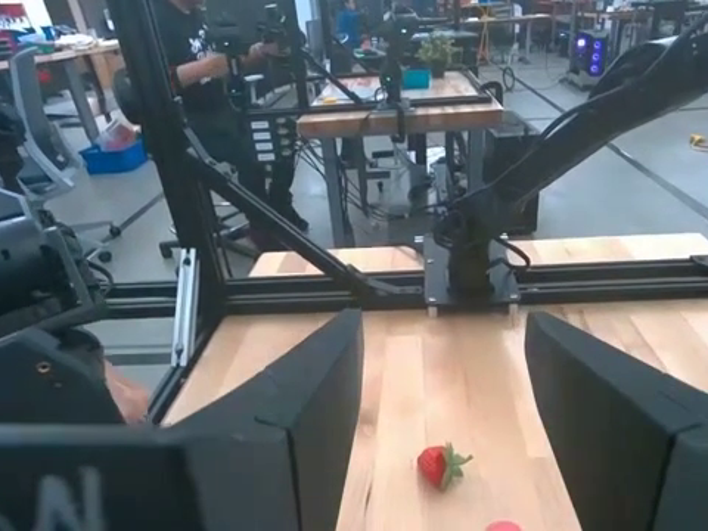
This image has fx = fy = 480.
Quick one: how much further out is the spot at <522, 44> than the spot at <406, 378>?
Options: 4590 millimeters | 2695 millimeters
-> 4590 millimeters
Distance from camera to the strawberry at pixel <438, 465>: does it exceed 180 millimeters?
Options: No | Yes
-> Yes
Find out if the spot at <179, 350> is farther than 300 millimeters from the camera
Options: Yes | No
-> Yes
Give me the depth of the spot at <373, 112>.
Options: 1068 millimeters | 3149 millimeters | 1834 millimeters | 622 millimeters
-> 1834 millimeters
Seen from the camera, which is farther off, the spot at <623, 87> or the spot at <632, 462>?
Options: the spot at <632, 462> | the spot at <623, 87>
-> the spot at <623, 87>
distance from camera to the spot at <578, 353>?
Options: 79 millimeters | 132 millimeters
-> 79 millimeters
